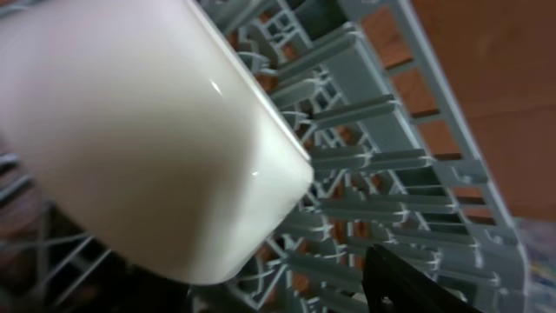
[INFO] alignment offset from the tool axis to the white cup at (130,130): left: 0.034 meters, up: 0.049 meters
[INFO] the white cup at (130,130) range from camera: 0.067 meters
